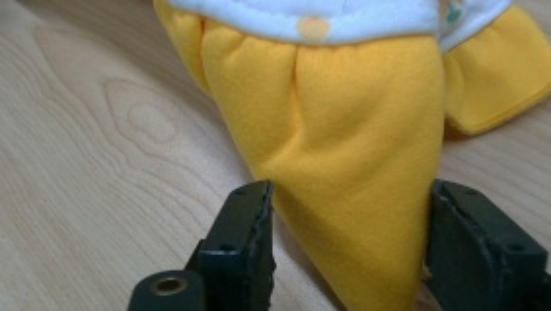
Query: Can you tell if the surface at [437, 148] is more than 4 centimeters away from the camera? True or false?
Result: True
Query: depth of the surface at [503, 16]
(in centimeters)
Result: About 14.0 centimeters
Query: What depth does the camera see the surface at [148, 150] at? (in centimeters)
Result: About 15.4 centimeters
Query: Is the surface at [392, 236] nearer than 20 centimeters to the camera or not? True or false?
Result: True
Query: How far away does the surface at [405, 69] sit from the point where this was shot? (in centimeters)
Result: About 9.5 centimeters
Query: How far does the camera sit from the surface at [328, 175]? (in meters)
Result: About 0.088 meters
